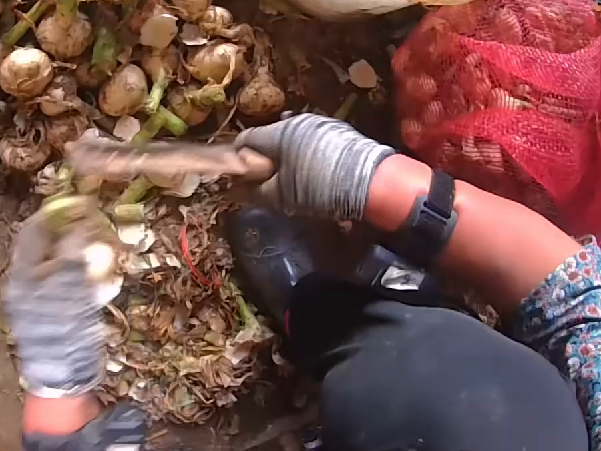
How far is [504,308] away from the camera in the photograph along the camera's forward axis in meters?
0.297

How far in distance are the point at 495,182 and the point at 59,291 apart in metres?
0.420

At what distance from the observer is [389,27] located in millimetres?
534

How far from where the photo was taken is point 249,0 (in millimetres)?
479

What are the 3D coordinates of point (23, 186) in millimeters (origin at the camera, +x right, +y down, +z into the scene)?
(-348, -54, 435)

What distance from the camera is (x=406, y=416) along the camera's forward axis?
20.2cm

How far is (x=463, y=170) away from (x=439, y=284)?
0.152 metres

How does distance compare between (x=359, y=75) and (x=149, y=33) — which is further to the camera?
(x=359, y=75)

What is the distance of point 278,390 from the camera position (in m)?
0.593

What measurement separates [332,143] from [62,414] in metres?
0.282

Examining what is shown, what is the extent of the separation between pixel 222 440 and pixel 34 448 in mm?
456

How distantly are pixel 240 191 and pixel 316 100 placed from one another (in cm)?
23.7

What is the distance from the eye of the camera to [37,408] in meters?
0.221

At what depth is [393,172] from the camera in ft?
0.991

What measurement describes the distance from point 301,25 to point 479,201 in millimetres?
324

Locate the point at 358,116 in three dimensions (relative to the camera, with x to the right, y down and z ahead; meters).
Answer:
(0.083, -0.145, 0.539)

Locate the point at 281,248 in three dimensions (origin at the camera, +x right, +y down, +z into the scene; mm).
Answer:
(-24, 29, 514)

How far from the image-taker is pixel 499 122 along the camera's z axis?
374 mm

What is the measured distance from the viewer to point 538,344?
27.4cm
